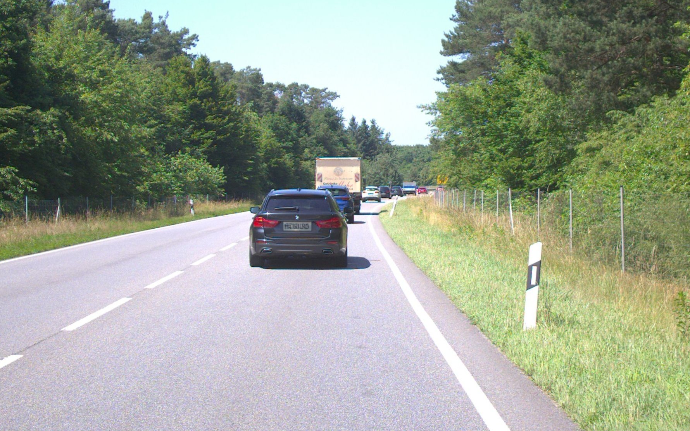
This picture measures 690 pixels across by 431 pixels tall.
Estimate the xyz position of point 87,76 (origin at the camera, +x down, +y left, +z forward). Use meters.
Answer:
(-6.25, 11.61, 59.77)

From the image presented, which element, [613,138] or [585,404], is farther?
[613,138]

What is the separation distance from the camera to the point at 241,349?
1249 centimetres

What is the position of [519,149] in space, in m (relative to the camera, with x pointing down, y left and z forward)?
(-3.36, -8.90, 68.01)

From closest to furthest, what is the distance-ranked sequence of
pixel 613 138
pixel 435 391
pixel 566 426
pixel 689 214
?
pixel 566 426, pixel 435 391, pixel 689 214, pixel 613 138

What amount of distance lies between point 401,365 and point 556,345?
4.58 feet

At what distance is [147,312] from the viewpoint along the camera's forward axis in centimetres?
1586

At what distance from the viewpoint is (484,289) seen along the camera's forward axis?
18.0 m

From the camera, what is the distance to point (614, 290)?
1792 centimetres

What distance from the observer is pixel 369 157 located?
241ft

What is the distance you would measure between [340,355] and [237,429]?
146 inches

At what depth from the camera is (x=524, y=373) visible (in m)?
11.0

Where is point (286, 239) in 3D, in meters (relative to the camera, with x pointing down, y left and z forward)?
(0.43, 1.04, 23.69)

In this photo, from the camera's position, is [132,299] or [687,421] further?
[132,299]

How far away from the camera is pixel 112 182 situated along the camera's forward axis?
63.6 m

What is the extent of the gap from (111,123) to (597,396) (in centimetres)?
5668

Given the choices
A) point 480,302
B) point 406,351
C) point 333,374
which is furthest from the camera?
point 480,302

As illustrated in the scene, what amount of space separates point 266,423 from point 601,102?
112ft

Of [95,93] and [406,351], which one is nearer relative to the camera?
[406,351]

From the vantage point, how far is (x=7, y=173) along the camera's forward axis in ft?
166

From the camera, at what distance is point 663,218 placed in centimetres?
2723

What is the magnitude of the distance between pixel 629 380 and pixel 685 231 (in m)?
16.3

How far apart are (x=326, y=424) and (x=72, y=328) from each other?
20.2 ft
